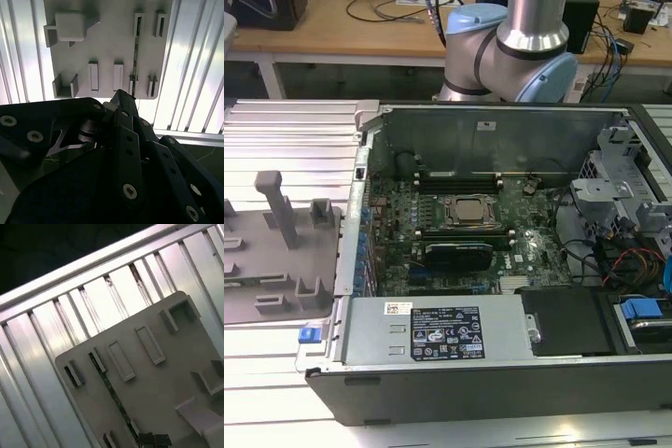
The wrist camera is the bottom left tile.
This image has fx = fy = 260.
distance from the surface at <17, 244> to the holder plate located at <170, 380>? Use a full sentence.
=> The surface at <17, 244> and the holder plate located at <170, 380> are 107.9 cm apart.
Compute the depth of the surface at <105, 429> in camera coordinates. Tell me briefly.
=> The depth of the surface at <105, 429> is 35.4 cm.
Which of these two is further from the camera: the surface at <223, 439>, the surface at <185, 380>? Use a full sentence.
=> Looking at the surface at <223, 439> and the surface at <185, 380>, the one further back is the surface at <185, 380>.
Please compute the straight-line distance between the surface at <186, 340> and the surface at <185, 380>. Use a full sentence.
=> distance from the surface at <186, 340> to the surface at <185, 380> is roughly 5.6 cm
